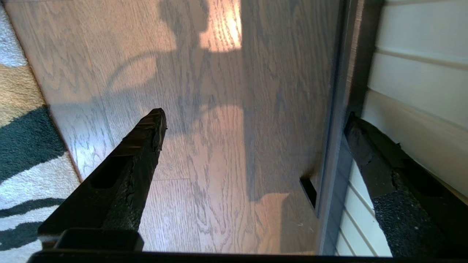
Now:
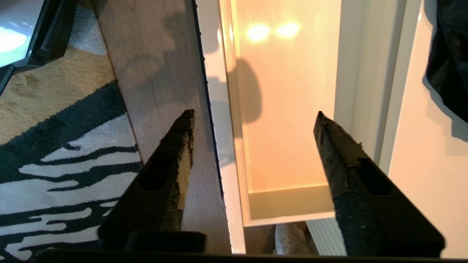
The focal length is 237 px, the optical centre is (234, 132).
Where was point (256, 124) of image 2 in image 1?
out of view
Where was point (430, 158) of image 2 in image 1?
out of view
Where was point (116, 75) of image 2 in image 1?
[46, 99]
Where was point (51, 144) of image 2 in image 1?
out of view
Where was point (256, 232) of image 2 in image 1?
out of view
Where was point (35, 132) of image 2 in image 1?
out of view
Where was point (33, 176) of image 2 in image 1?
out of view
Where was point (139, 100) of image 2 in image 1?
[85, 135]
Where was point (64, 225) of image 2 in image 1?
out of view
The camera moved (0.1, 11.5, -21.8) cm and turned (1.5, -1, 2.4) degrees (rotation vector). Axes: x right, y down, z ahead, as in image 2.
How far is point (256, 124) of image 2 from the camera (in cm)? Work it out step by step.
In image 1: out of view, so can't triangulate
Depth ≈ 36.6 cm
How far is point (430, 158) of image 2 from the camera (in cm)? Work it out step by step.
In image 1: out of view, so can't triangulate
Depth ≈ 26.1 cm
